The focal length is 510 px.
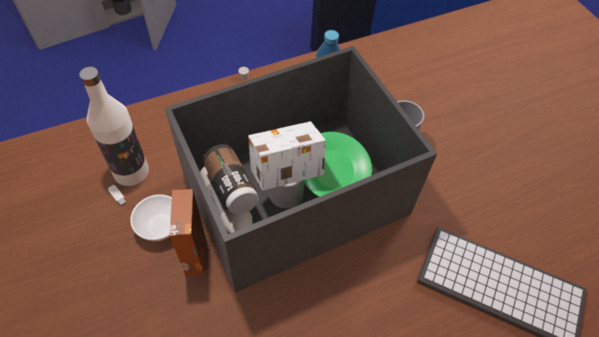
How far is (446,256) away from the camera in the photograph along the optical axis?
101.6 cm

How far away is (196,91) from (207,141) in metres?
0.25

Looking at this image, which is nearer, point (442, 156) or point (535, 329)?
point (535, 329)

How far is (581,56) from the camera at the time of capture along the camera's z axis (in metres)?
1.37

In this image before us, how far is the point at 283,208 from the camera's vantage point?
1081mm

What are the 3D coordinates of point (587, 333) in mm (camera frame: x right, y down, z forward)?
(535, 308, 955)

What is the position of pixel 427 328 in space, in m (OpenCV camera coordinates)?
(0.237, 0.297, 0.952)

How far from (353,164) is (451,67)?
18.36 inches

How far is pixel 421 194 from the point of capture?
1.11m

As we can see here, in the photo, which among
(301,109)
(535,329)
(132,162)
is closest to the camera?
(535,329)

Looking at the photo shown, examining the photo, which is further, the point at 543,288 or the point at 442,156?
the point at 442,156

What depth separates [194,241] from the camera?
88.5 centimetres

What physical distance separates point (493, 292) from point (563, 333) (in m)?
0.14

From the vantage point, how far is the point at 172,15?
109.44 inches

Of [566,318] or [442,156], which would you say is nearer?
[566,318]

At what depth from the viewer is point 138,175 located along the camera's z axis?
3.578ft

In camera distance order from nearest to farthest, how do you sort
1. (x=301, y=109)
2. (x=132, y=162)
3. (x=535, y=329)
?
(x=535, y=329) < (x=132, y=162) < (x=301, y=109)

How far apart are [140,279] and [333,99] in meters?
0.55

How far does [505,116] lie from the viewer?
124.7 cm

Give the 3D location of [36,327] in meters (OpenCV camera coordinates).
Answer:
(-0.477, 0.288, 0.931)

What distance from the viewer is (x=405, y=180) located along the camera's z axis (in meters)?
0.93

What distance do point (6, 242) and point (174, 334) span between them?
0.40 metres

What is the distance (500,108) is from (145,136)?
33.64 inches
